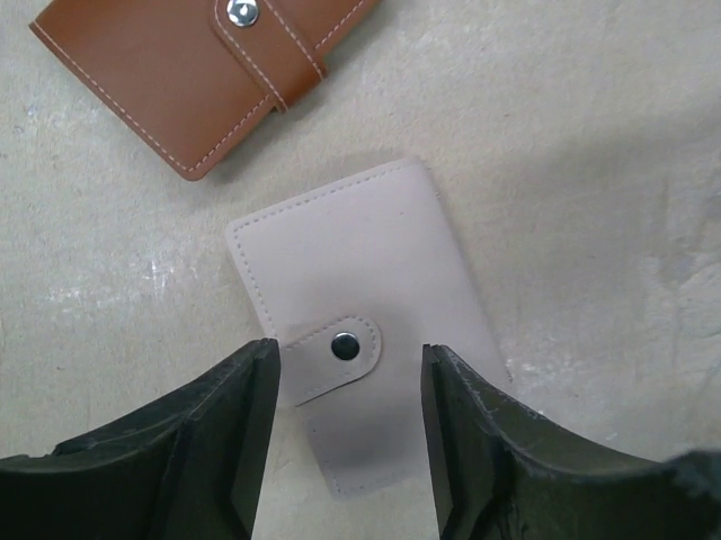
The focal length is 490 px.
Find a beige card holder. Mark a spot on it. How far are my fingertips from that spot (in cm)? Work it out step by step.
Where the fingertips would meet: pixel (348, 353), depth ≈ 14.8 cm
Beige card holder: pixel (352, 267), depth ≈ 17.1 cm
Forward = object depth - fingertip depth = 17.1 - 14.8 = 2.3 cm
Right of the fingertips ≈ 0.0 cm
Down from the fingertips ≈ -2.7 cm
Distance = √(forward² + right² + down²) = √(2.3² + 0.0² + (-2.7)²) = 3.5 cm
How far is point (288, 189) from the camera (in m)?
0.18
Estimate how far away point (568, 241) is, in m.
0.19
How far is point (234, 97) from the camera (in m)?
0.16
